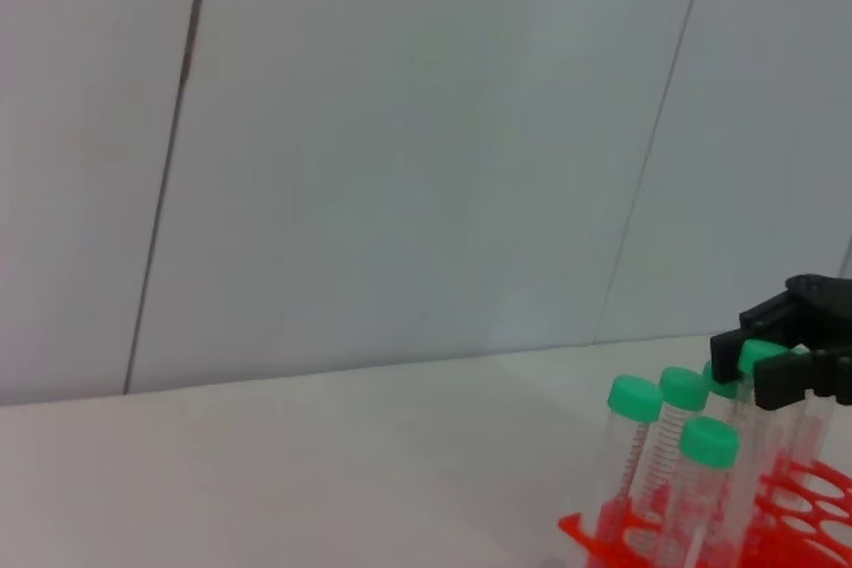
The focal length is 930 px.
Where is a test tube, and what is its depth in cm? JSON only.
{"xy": [710, 442], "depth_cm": 35.4}
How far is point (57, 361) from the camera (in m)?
0.496
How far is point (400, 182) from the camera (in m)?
0.603
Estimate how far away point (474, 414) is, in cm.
59.5
